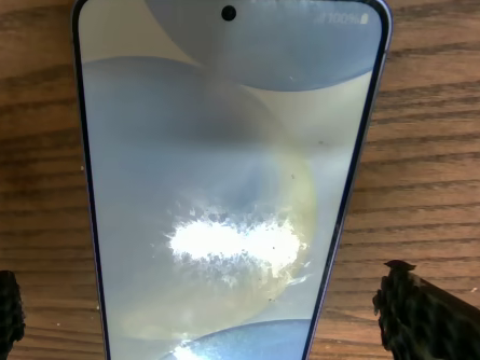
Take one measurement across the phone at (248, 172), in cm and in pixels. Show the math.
Real size ≈ 7.4 cm
Opposite edges: (86, 172), (355, 172)
Size in the image = 355 - 86 = 269 px
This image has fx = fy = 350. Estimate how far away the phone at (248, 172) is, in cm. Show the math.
Distance from the camera = focal length * real size / size in the image = 350 * 7.4 / 269 = 9.6 cm
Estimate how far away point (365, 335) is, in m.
0.133
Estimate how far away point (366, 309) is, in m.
0.128
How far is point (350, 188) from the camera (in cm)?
9.7
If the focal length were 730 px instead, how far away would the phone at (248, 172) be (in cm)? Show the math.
Distance from the camera = focal length * real size / size in the image = 730 * 7.4 / 269 = 20.1 cm
